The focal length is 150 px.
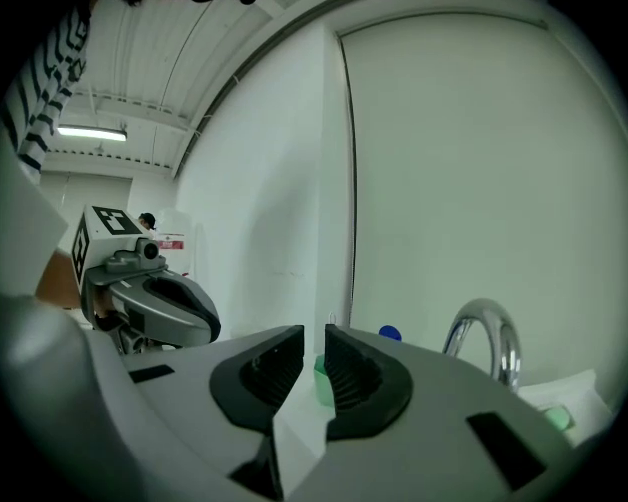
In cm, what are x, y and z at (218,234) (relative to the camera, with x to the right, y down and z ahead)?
(-47.4, -8.2, 67.7)

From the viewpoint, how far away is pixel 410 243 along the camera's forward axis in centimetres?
35.7

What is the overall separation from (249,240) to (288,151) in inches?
12.37

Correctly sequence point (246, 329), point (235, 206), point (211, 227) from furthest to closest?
point (211, 227) → point (235, 206) → point (246, 329)

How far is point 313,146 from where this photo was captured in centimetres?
34.9

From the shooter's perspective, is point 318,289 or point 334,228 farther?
point 334,228

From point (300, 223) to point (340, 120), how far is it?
0.415 meters

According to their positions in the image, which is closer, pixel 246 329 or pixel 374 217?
pixel 374 217

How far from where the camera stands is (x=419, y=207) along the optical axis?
1.133 feet

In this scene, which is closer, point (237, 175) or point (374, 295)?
point (374, 295)

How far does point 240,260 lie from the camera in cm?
53.1

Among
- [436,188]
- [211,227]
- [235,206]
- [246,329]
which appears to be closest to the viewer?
[436,188]

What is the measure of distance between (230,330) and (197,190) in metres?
1.160

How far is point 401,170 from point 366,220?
182 millimetres

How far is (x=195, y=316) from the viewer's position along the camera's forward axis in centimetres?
9.9

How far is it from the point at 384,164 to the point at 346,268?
1.121ft

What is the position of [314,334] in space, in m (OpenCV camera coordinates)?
(0.001, 0.199, 0.333)

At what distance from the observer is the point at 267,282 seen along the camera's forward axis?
1.411ft

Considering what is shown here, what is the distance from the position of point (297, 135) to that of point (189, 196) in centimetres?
150.4

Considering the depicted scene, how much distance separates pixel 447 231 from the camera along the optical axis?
30.5 cm

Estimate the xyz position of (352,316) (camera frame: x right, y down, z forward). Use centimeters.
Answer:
(11.7, 20.0, 43.3)

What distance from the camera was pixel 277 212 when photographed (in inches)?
16.34

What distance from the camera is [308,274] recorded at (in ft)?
1.130
